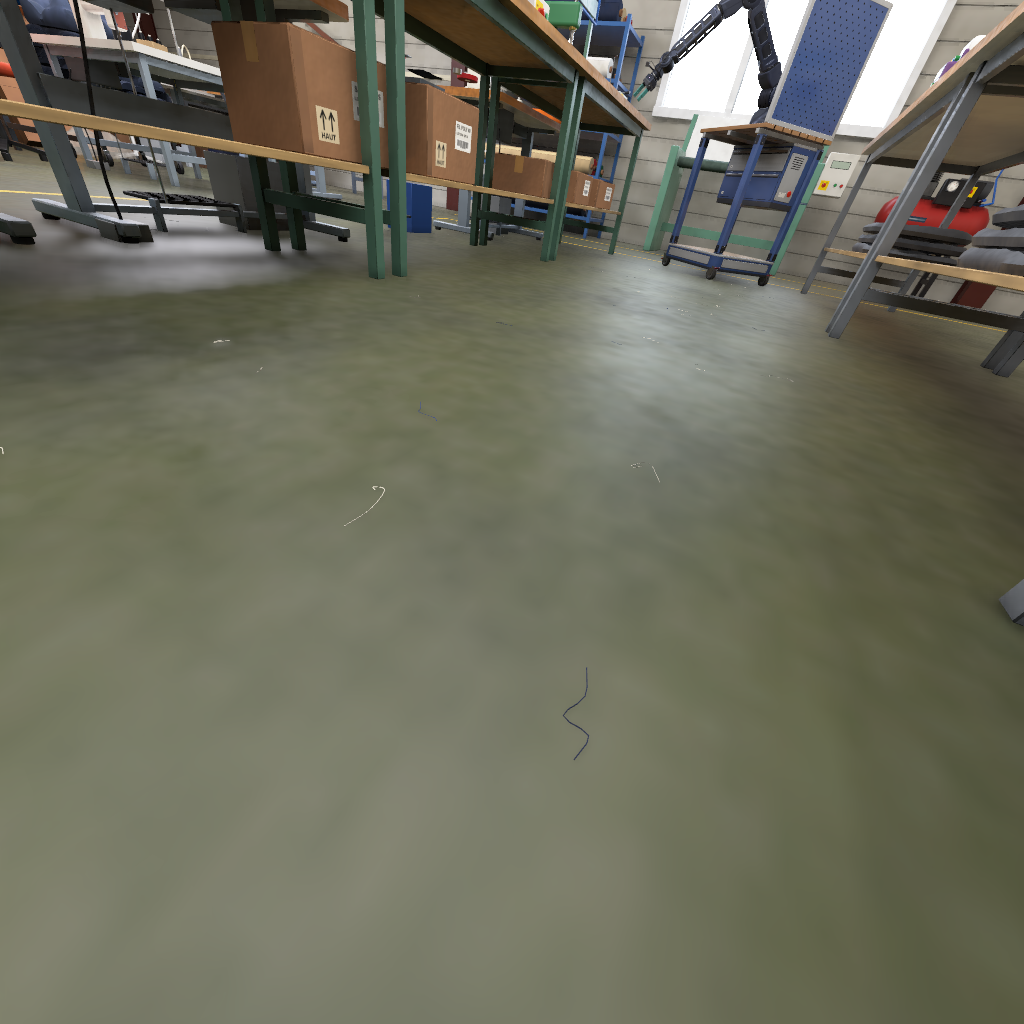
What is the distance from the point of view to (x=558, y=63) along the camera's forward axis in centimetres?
189.6

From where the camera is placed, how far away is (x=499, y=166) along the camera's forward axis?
228.4cm

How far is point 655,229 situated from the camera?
15.000ft

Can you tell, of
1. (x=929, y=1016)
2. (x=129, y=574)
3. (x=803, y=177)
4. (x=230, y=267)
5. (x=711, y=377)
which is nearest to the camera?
(x=929, y=1016)

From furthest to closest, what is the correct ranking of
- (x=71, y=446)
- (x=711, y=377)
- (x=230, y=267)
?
(x=230, y=267)
(x=711, y=377)
(x=71, y=446)

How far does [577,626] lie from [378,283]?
1414 mm

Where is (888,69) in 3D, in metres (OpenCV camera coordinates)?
(3.452, -4.057, 3.845)

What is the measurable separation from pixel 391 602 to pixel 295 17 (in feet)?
8.117

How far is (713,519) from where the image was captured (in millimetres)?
533

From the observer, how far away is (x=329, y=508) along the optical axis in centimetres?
44.7

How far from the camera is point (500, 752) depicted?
276 mm

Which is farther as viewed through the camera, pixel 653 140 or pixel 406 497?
pixel 653 140

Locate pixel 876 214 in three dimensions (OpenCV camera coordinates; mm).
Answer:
(3715, -3032, 4274)

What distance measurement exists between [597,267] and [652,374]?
2085 millimetres

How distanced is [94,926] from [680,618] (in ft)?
1.351

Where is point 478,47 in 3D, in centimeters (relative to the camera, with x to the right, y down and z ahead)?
(-15.7, -217.9, 196.7)

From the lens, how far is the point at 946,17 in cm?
352.0

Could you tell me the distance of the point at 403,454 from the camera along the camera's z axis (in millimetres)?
555

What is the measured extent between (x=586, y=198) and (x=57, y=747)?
3551 millimetres

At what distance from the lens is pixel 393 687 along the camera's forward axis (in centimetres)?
30.1

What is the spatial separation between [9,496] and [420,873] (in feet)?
1.660

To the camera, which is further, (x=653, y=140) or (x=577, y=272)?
(x=653, y=140)

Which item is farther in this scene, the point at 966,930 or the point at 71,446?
the point at 71,446
